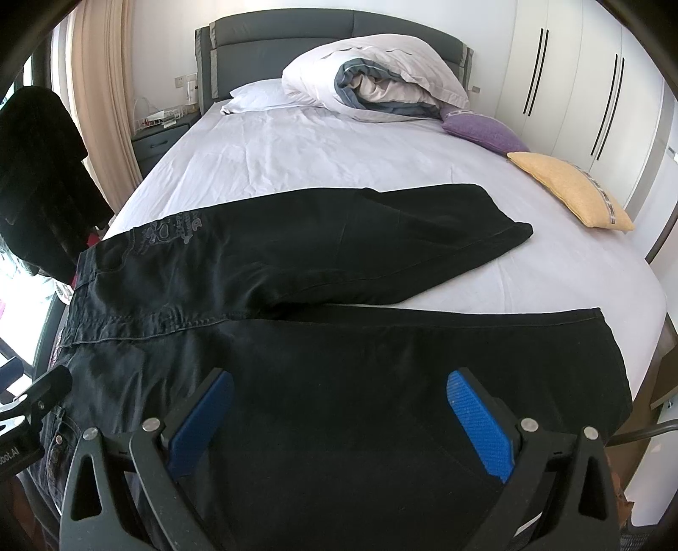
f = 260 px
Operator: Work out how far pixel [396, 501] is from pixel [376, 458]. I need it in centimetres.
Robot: approx 4.0 centimetres
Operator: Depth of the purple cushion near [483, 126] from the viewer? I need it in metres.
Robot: The depth is 0.779 metres.
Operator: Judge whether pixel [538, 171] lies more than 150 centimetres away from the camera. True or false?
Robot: false
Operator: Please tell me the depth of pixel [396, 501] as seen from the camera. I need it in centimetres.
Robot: Estimated at 14.1 centimetres.
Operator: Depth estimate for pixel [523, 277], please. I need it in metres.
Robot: Estimated at 0.321 metres.
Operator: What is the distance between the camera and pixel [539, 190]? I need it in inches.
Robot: Around 23.7 inches.
